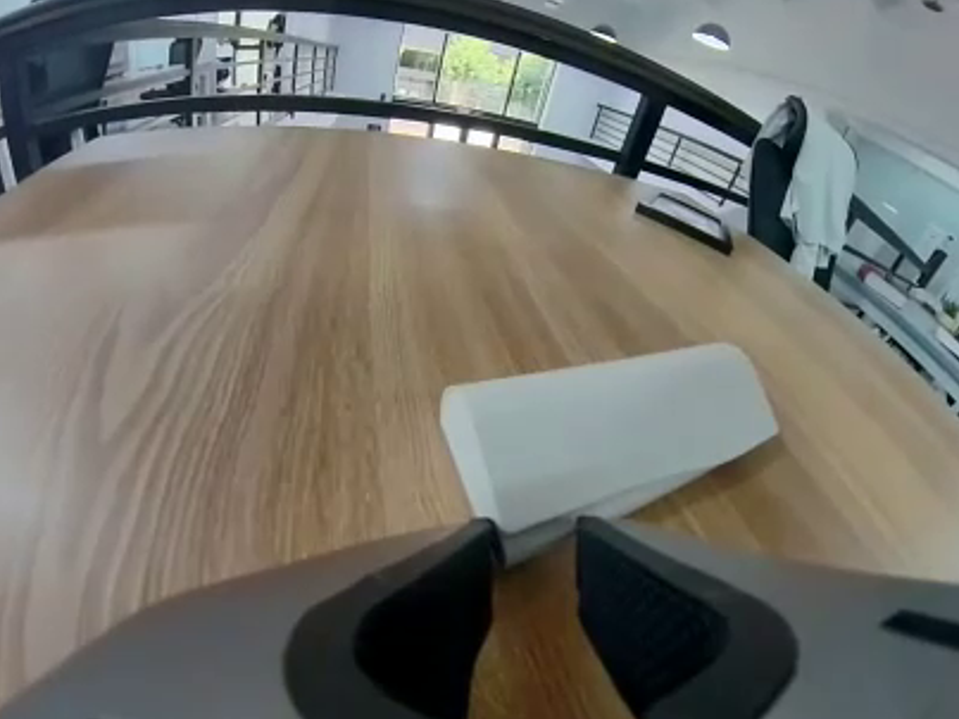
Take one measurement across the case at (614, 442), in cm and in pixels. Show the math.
Actual span ≈ 6.0 cm
Opposite edges: (582, 368), (642, 506)
Span in pixels = sqrt((642 - 582)^2 + (506 - 368)^2) = 150 px
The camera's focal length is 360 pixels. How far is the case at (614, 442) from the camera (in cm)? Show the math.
Distance from the camera = focal length * actual span / span in pixels = 360 * 6.0 / 150 = 14.4 cm
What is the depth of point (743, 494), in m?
0.150
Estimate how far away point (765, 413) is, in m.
0.172
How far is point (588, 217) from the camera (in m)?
0.413
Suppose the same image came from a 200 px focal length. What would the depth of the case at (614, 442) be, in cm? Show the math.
Distance from the camera = focal length * actual span / span in pixels = 200 * 6.0 / 150 = 8.0 cm
